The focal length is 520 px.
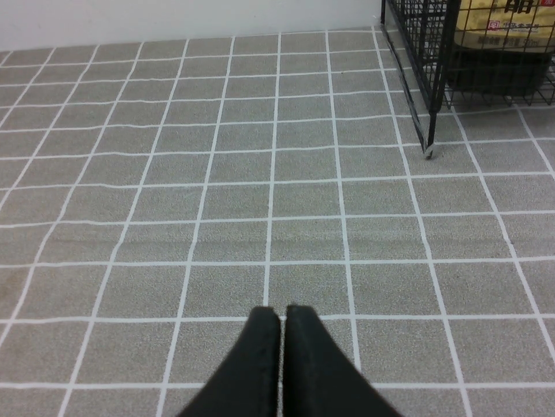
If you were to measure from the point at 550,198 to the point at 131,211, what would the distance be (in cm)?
27.6

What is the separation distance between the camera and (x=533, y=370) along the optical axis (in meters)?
0.25

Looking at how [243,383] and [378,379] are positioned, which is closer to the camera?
[243,383]

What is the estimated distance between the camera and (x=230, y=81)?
484 millimetres

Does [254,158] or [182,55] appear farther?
[182,55]

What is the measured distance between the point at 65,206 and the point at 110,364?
14.0 centimetres

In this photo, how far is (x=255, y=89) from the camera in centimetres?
47.0

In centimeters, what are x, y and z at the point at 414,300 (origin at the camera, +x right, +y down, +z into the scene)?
(7.5, 5.1, 28.7)

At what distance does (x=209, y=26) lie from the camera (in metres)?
0.55

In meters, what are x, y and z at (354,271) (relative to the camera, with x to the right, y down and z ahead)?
(0.045, 0.037, 0.305)

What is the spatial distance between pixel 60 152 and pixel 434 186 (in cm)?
28.6

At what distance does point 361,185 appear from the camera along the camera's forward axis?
1.190ft

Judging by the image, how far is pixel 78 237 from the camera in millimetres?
338

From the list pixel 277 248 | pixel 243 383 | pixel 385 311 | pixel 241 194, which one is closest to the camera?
pixel 243 383

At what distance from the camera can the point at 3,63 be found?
540 millimetres

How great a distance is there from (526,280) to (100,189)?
0.931 ft

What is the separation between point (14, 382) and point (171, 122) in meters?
0.24

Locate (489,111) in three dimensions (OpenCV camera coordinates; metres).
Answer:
(0.168, -0.077, 0.419)

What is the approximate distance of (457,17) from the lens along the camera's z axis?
311 millimetres

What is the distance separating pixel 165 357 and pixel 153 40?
1.288 feet

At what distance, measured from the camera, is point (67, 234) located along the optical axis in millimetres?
341

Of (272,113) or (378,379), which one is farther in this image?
(272,113)

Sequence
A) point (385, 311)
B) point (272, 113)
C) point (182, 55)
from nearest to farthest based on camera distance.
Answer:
point (385, 311), point (272, 113), point (182, 55)
